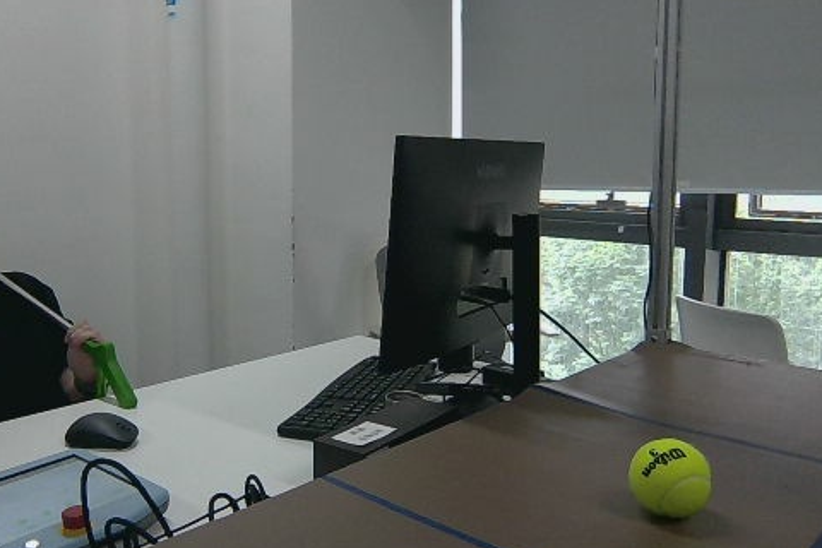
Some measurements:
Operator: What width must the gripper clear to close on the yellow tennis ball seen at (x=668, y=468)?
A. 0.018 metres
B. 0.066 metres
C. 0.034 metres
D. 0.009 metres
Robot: B.
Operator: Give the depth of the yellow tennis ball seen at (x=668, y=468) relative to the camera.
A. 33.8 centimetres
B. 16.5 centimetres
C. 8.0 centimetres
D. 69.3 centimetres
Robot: D.
